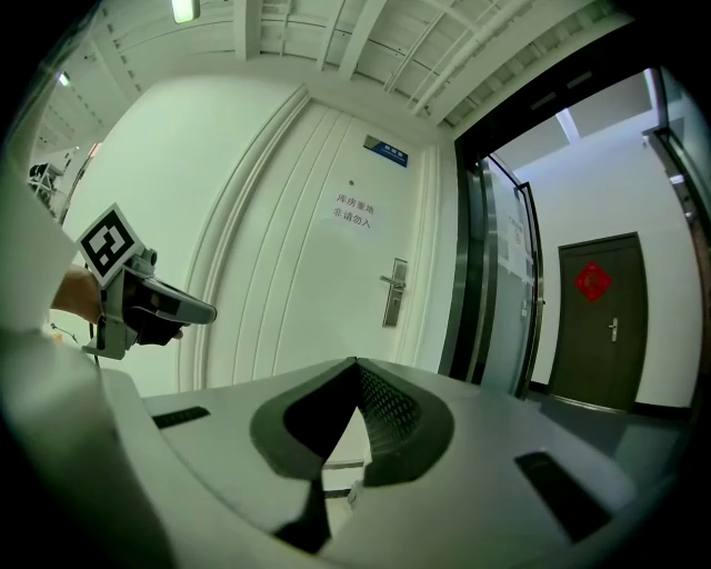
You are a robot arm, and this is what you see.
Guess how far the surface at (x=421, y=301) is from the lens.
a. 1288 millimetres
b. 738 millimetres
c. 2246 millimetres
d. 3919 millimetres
b
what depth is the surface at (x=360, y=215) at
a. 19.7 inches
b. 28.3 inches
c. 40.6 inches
b
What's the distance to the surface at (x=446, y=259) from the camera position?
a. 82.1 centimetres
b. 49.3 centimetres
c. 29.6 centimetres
a
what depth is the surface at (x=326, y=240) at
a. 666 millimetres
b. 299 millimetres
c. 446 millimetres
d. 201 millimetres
a
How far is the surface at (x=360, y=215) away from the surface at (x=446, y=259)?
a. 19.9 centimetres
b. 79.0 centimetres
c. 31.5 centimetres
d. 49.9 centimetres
d
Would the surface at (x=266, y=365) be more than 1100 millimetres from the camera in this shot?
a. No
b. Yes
a
